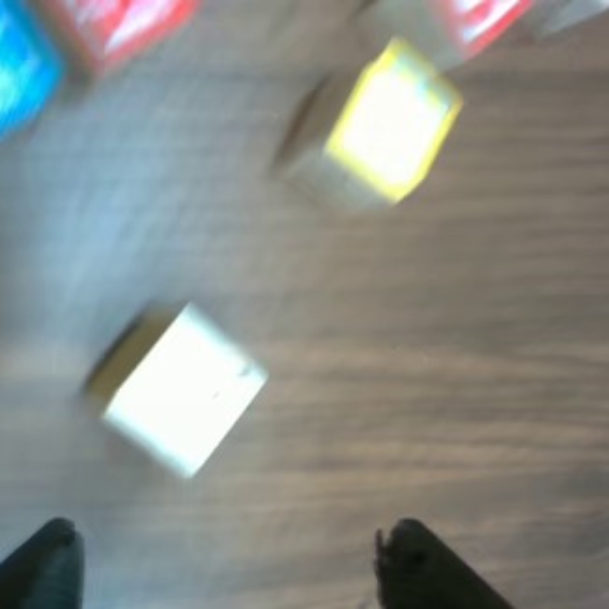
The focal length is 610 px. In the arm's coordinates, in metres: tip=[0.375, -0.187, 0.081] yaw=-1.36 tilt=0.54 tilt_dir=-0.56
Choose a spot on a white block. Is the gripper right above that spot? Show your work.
White block: pixel (176, 383)
Spot straight below the gripper: (104, 427)
Gap right in the image: about 0.013 m
Gap up in the image: about 0.017 m
Image right, in the arm's axes = (cos(yaw), sin(yaw)) = (cos(-1.36), sin(-1.36)) = (0.209, -0.978)
Image up, in the arm's axes = (-sin(yaw), cos(yaw)) = (0.978, 0.209)
Move = gap right * image right + gap up * image up = 0.013 * (0.209, -0.978) + 0.017 * (0.978, 0.209) = (0.019, -0.009) m
Target = tip + move = (0.375, -0.187) + (0.019, -0.009) = (0.394, -0.196) m
Distance to move = sqrt(0.019^2 + (-0.009)^2) = 0.021 m
Lined up (within 0.02 m)? 0.021 >= 0.02, so no
